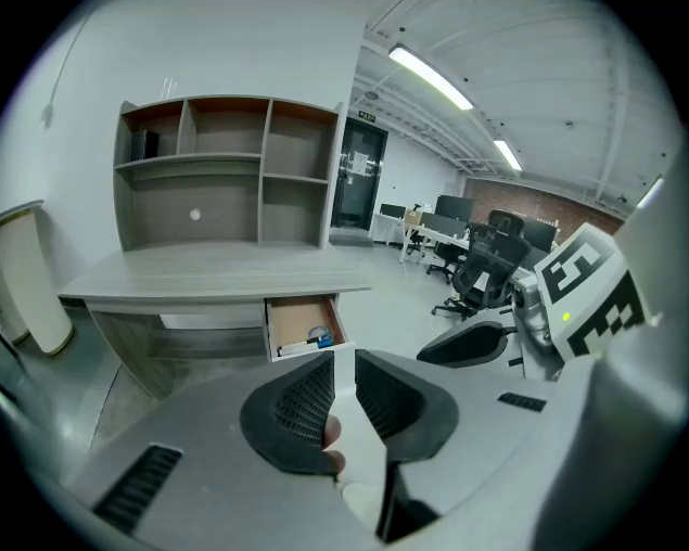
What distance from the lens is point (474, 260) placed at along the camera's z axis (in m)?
1.217

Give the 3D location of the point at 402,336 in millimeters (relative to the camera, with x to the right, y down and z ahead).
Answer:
(473, 507, 1269)

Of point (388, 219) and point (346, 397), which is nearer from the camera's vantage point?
point (346, 397)

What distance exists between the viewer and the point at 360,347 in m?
1.114

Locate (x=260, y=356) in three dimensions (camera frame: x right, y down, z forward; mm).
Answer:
(-362, 353, 628)

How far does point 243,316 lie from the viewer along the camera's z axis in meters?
0.659

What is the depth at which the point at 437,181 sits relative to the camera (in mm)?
3857

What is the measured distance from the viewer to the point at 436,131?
255.9cm

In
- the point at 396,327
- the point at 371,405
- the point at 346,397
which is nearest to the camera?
the point at 371,405

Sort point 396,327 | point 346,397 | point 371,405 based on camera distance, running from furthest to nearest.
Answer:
point 396,327, point 346,397, point 371,405

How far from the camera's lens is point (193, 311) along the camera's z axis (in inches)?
12.75

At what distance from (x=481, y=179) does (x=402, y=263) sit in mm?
4195

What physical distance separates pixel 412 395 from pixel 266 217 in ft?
2.501

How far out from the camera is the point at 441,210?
223.0cm

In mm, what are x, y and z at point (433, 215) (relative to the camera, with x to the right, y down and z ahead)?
(1373, -927, 2268)

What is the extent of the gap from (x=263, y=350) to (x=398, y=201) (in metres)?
4.147

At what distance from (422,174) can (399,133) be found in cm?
118.4

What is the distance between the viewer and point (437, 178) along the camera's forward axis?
380.9 cm

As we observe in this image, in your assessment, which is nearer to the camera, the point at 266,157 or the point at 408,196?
the point at 266,157

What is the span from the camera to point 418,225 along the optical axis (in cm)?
252.2

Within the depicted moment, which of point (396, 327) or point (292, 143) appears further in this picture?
point (396, 327)

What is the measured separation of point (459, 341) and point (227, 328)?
85.4 centimetres

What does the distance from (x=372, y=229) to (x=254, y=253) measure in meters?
3.569
